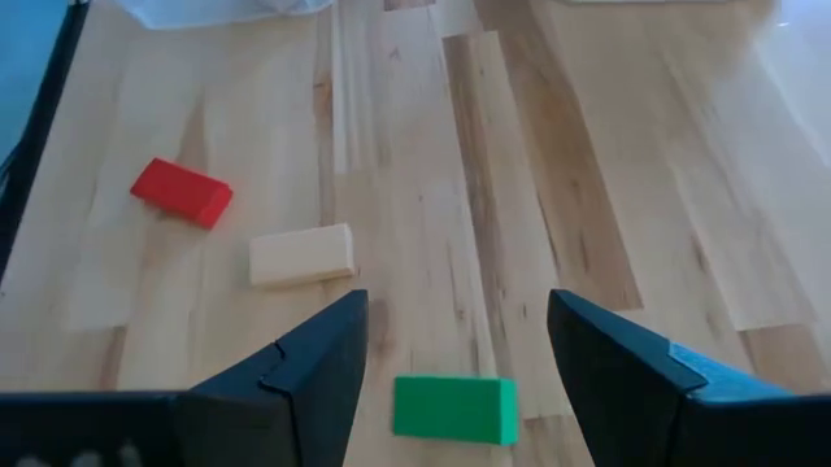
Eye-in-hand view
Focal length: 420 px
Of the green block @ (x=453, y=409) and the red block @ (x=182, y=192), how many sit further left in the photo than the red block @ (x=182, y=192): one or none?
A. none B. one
A.
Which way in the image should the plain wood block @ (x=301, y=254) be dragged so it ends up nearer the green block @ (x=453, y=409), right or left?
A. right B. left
A.
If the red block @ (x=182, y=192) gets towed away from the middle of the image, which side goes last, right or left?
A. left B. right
B.
